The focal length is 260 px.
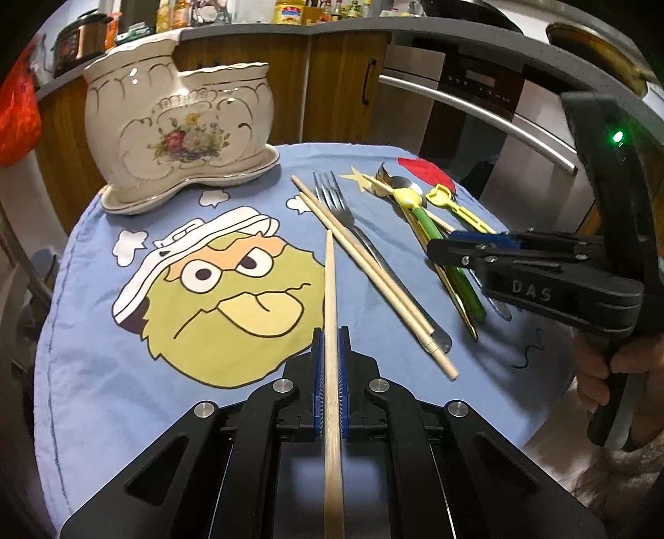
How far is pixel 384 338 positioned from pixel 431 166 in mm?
283

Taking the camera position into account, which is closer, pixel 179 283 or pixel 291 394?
pixel 291 394

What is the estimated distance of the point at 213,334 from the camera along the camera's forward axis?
12.4cm

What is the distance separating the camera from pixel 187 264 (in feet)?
0.503

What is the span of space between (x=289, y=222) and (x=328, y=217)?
0.105 ft

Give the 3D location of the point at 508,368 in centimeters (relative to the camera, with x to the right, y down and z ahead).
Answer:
(11.1, 6.0, 12.5)

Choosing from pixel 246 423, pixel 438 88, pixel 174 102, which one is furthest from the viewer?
pixel 438 88

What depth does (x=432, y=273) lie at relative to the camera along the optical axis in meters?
0.177

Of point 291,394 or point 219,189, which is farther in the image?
point 219,189

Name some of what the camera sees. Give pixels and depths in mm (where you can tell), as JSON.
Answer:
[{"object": "white flowered ceramic holder", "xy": [183, 129], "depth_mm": 150}, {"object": "cartoon-face cloth", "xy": [104, 332]}, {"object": "wooden chopstick", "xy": [330, 282], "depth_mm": 155}]

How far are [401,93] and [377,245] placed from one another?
0.551 metres

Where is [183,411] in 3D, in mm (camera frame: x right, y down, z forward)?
(-70, 65, 92)

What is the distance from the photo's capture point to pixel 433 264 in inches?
7.21

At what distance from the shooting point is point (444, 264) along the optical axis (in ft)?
0.535

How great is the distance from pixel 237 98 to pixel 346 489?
251mm

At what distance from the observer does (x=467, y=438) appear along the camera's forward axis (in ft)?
0.170

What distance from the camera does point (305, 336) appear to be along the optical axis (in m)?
0.132

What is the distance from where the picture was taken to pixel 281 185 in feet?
0.766
